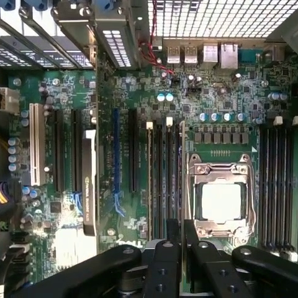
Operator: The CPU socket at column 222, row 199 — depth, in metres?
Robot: ~0.261 metres.
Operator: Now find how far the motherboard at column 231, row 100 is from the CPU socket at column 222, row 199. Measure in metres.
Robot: ~0.109 metres.
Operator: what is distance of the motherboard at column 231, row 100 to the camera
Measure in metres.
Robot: ~0.265 metres.
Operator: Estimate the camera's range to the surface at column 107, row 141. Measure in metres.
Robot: ~0.227 metres.
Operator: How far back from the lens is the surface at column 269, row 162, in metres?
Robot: ~0.262 metres.
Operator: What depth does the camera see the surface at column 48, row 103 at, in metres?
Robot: ~0.268 metres.
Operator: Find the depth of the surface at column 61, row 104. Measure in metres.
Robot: ~0.271 metres.
